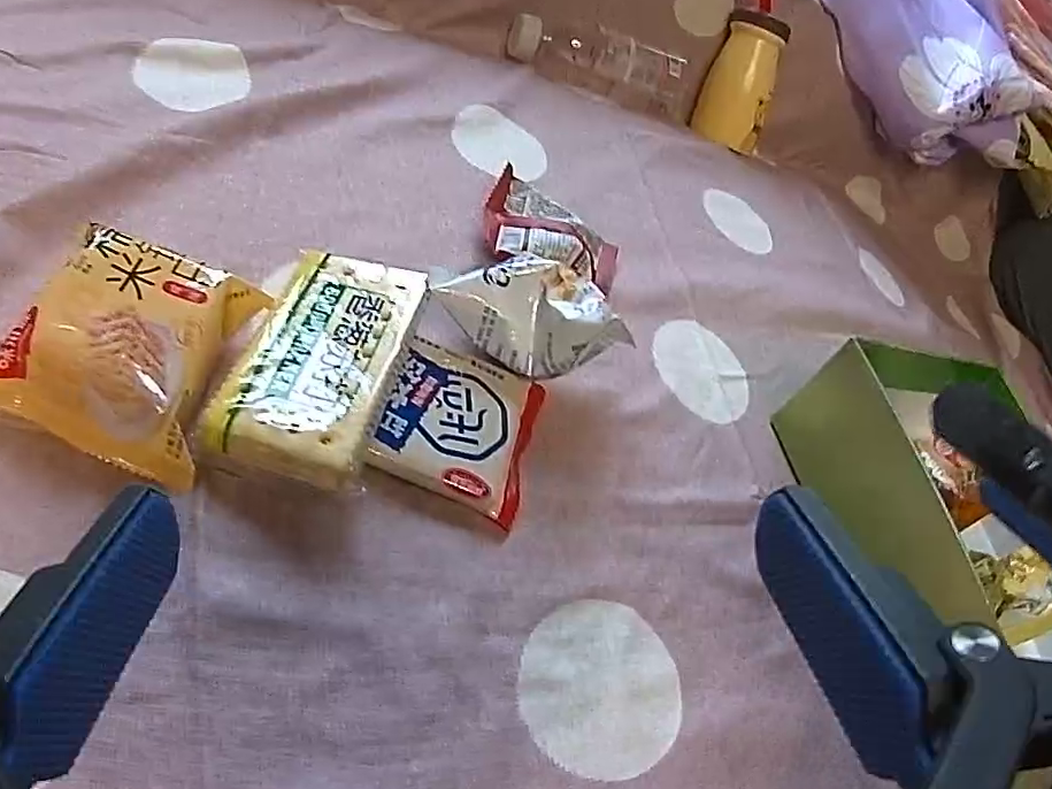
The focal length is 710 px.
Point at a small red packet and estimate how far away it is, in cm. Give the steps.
Position in the image: (538, 227)
Endpoints: (485, 198), (607, 294)
Span in pixels = √((607 − 485)² + (294 − 198)²) = 155 px
Real span ≈ 8.4 cm
Depth = focal length × real span ÷ span in pixels = 710 × 8.4 ÷ 155 = 38.5 cm
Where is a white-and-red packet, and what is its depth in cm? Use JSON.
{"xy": [463, 428], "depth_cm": 26.4}
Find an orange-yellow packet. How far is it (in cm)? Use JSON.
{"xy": [107, 359], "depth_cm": 19.9}
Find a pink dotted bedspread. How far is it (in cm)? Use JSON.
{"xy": [360, 692], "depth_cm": 18.7}
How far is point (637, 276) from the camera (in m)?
0.40
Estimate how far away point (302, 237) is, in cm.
31.3
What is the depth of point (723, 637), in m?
0.25
